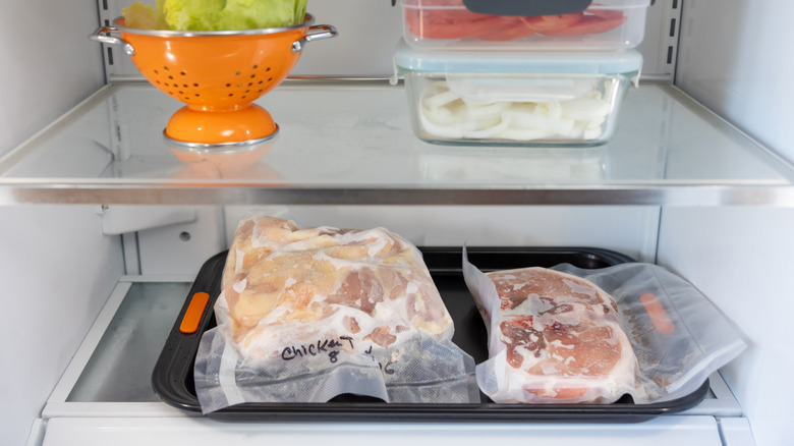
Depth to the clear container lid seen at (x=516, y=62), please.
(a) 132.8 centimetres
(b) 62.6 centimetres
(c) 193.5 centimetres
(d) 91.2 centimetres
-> d
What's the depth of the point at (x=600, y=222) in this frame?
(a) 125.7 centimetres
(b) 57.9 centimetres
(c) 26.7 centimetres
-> a
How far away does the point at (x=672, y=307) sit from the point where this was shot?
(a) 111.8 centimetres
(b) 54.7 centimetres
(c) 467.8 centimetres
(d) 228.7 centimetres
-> a
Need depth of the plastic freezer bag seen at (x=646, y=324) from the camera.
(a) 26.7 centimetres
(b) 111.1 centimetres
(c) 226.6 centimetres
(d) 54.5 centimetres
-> b
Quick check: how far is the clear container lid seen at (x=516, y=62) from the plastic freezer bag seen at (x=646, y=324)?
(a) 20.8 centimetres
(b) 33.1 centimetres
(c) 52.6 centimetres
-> b
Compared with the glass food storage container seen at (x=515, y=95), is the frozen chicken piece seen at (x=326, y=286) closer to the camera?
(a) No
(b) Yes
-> a
